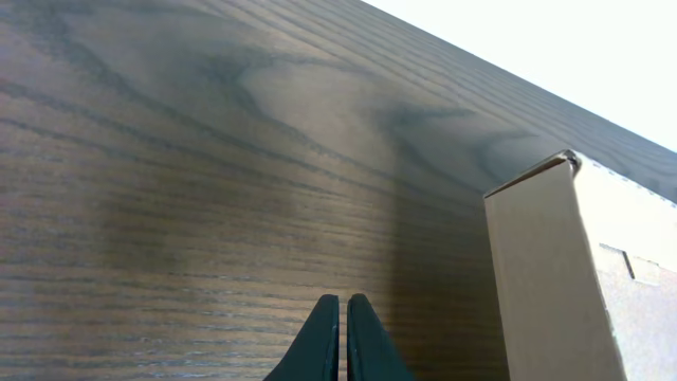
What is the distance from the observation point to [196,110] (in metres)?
0.181

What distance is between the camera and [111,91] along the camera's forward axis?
0.534 feet

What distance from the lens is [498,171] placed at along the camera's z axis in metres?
0.298

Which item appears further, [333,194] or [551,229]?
[333,194]

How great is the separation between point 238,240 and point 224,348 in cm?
5.1

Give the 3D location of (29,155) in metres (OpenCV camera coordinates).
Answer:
(-0.130, -0.015, 0.141)

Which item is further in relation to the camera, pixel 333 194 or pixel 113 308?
pixel 333 194

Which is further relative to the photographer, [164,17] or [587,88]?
[587,88]

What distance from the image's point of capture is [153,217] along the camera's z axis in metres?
0.158

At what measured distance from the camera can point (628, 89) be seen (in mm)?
402

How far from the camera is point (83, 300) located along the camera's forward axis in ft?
0.452

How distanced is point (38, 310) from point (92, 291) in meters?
0.017

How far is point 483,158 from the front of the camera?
29.3 centimetres

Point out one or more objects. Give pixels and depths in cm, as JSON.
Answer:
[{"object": "container", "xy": [537, 286], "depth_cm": 11.8}]

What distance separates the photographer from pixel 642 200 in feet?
0.533

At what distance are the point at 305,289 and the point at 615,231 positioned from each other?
16.1 centimetres

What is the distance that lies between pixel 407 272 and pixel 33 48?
0.740 feet

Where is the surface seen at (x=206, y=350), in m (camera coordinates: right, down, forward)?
(-0.061, 0.072, 0.155)
